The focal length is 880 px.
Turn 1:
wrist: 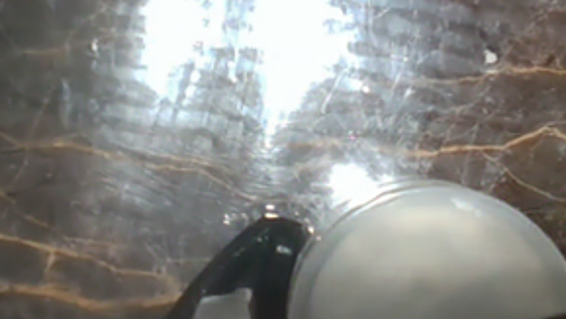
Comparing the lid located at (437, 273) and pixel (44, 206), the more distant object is pixel (44, 206).
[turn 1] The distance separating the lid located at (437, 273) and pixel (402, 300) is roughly 0.4 inches.
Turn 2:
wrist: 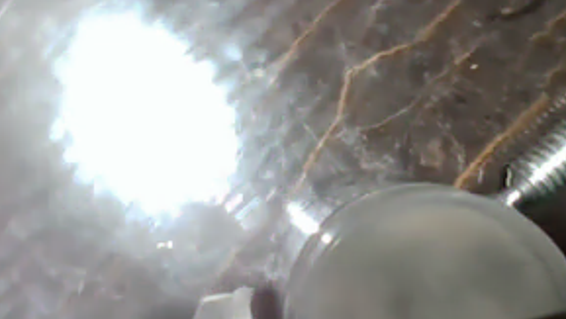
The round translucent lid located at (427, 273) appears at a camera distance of 7.8 inches.
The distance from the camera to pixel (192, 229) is 10.8 inches.
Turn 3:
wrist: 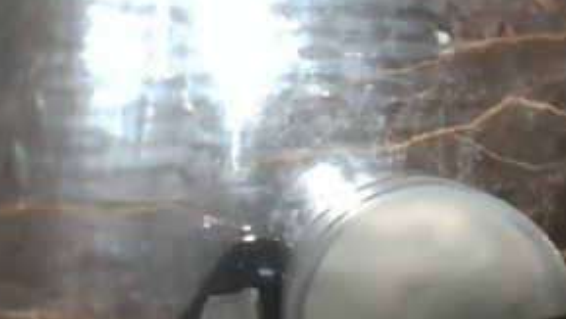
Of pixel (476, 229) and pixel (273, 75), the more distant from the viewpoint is pixel (273, 75).
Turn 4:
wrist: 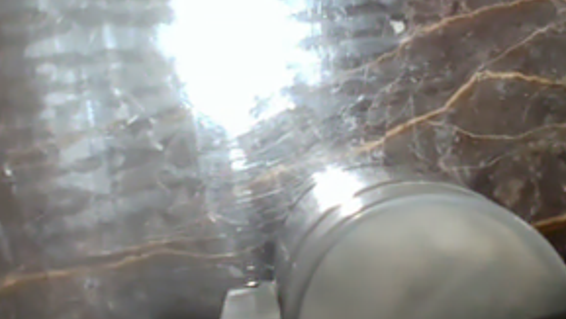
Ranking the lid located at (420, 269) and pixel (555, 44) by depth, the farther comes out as pixel (555, 44).
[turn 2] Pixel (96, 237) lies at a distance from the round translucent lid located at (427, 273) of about 4.6 inches.
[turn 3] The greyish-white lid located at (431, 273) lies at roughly 8.1 inches from the camera.
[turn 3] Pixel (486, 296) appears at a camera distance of 8.0 inches.
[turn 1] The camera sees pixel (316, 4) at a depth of 11.1 inches.
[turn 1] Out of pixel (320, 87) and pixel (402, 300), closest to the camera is pixel (402, 300).
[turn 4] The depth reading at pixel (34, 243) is 10.5 inches.
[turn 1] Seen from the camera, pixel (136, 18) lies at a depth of 11.0 inches.
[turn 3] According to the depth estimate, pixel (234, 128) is 10.8 inches from the camera.
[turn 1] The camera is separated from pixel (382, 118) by 11.1 inches.
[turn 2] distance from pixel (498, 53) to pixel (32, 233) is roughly 6.1 inches
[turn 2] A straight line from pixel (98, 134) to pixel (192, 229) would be 1.6 inches long.
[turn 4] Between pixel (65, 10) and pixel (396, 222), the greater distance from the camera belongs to pixel (65, 10).
